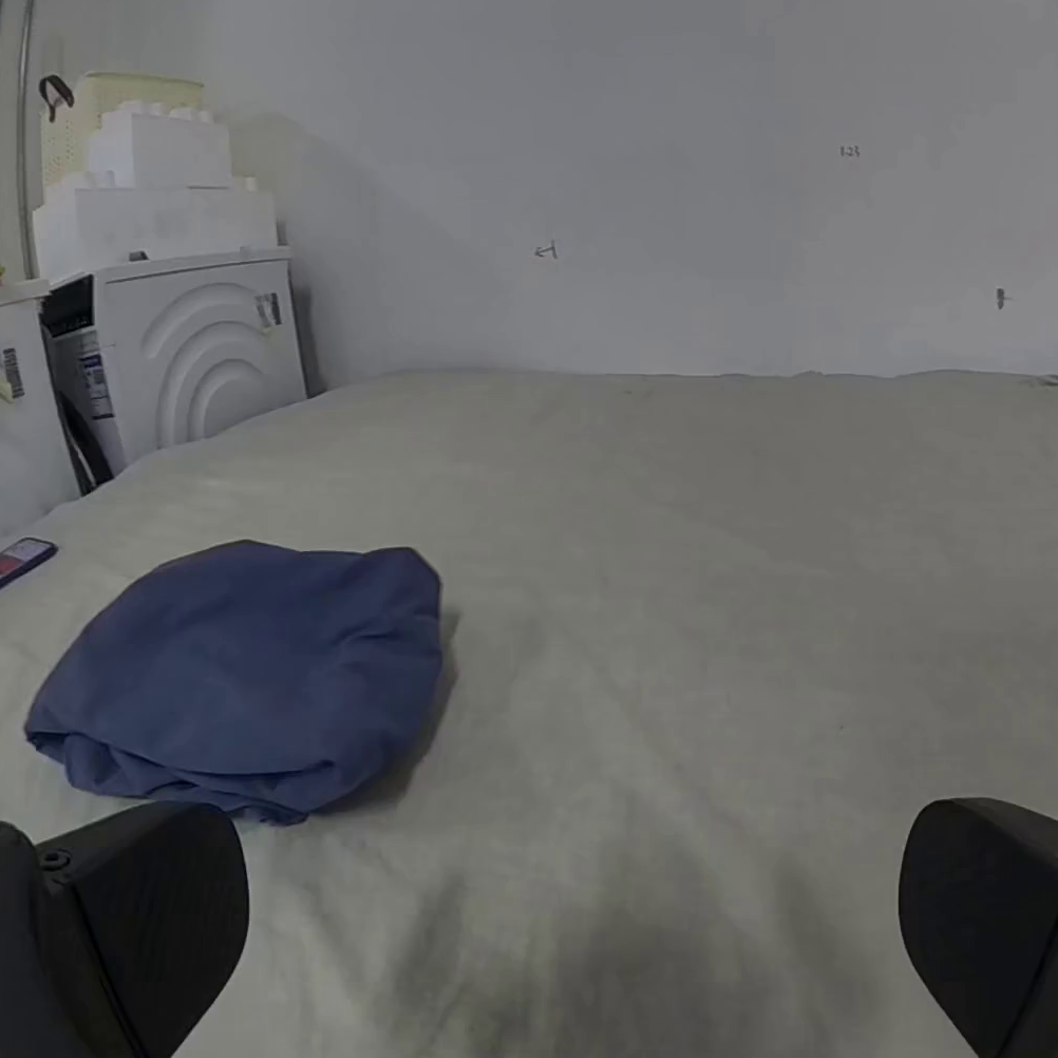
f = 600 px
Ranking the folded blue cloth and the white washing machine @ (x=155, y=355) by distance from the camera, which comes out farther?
The white washing machine is the farther one.
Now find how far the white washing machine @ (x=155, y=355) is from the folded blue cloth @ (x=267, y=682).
Somewhere around 94.1 cm.
